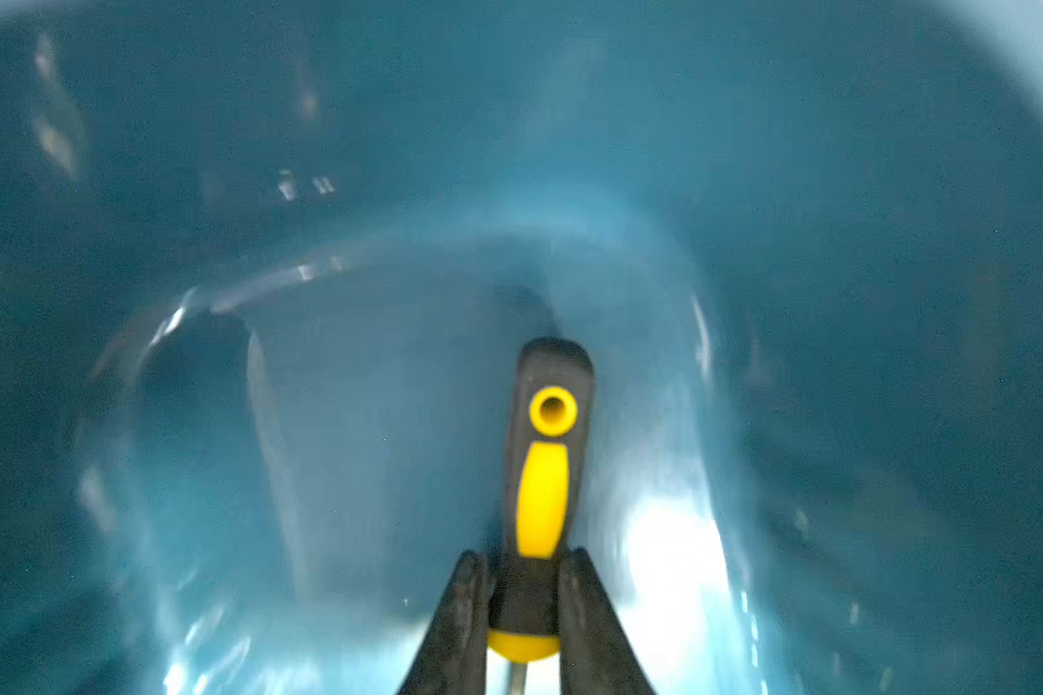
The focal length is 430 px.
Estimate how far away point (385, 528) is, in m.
0.097
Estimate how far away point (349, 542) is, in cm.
9.7
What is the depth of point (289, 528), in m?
0.096
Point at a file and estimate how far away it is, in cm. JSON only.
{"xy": [543, 489], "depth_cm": 7.7}
